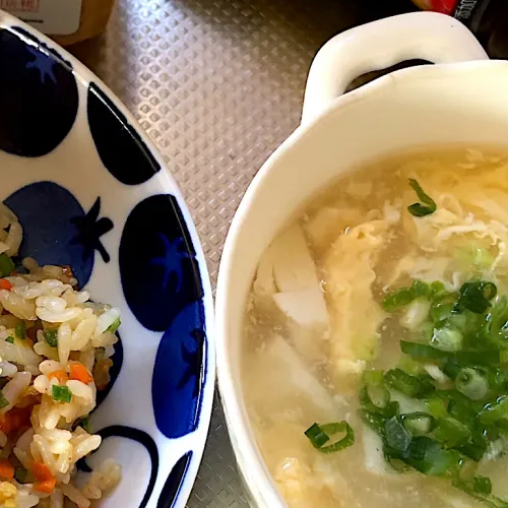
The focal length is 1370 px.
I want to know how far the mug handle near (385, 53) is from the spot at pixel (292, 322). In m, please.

0.068

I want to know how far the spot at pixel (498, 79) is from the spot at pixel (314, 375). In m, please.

0.082

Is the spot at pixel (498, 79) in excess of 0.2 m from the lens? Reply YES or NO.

YES

